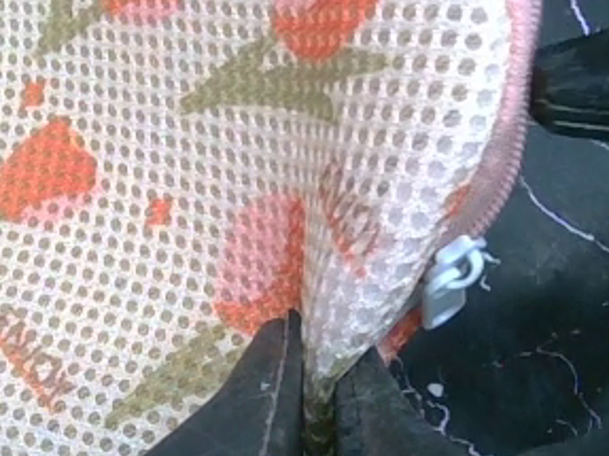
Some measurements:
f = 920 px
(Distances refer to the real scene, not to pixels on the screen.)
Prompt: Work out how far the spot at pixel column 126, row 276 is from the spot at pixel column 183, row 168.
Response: 2.2 cm.

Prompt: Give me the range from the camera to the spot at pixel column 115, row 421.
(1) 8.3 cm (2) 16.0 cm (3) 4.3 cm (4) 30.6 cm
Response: (2)

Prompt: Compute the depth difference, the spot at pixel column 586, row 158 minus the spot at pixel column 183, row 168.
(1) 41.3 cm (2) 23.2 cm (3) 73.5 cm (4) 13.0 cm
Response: (4)

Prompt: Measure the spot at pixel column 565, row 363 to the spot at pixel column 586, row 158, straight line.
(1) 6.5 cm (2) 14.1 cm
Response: (1)

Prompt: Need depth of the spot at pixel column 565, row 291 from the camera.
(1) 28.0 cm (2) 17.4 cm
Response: (1)

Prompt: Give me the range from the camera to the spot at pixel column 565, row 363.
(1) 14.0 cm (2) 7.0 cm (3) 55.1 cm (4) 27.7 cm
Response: (4)

